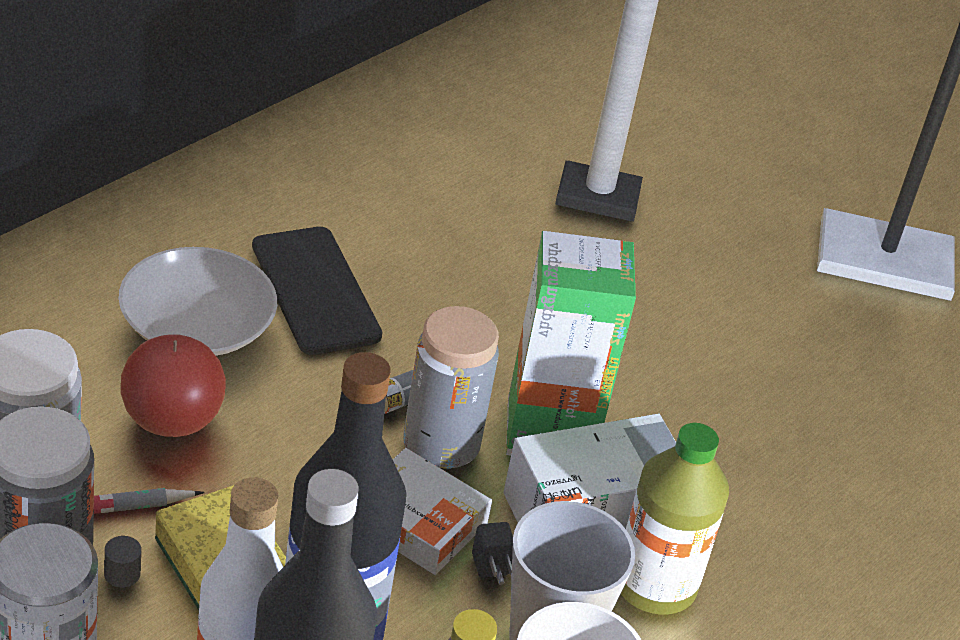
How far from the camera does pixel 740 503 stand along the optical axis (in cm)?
166.9

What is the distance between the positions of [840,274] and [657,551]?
480 mm

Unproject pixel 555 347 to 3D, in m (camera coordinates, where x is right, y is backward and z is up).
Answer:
(0.059, -1.591, -0.022)

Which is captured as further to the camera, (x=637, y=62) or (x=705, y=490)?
(x=637, y=62)

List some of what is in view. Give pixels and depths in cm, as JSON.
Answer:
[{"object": "phone", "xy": [316, 290], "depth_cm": 177.9}]

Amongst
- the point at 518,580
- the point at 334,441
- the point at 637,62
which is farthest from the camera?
the point at 637,62

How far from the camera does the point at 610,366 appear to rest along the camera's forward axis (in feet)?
5.257

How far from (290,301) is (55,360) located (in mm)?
285

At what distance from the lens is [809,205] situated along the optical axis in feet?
6.499

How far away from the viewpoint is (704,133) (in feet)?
6.711

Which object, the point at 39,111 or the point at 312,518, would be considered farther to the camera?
the point at 39,111

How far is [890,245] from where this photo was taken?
1.913 m

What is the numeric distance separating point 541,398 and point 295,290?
0.271m

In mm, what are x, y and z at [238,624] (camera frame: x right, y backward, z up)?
(-158, -1332, -199)

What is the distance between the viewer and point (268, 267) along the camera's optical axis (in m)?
1.793

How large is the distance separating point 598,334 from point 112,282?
452 mm

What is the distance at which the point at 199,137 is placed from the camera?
2086mm

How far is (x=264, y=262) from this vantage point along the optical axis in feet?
5.896
